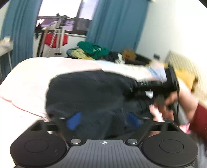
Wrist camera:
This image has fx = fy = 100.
1. how far the yellow pillow @ (x=186, y=77) from the pastel bedsheet @ (x=25, y=80)
Answer in centimetres. No need to be exact. Reply in plain English.
distance from the yellow pillow @ (x=186, y=77) to the pastel bedsheet @ (x=25, y=80) is roughly 169 cm
2. how far the red garment @ (x=55, y=38) from point (x=176, y=30)
Answer in centimetres. No need to be exact. Reply in plain English.
distance from the red garment @ (x=55, y=38) to point (x=176, y=30) is roughly 215 cm
3. how far point (x=184, y=77) from point (x=51, y=38)
Answer in centimetres. No need to be exact. Reply in plain English.
distance from point (x=184, y=77) to point (x=51, y=38) is roughly 201 cm
4. how far point (x=96, y=14) from point (x=165, y=96)
Answer in centimetres. No need to be exact. Reply in plain English.
distance from point (x=96, y=14) to point (x=165, y=96) is roughly 183 cm
5. how far point (x=26, y=120) from point (x=99, y=6)
Answer in centimetres. No need to be exact. Reply in plain English.
distance from point (x=26, y=120) to point (x=99, y=6) is roughly 197 cm
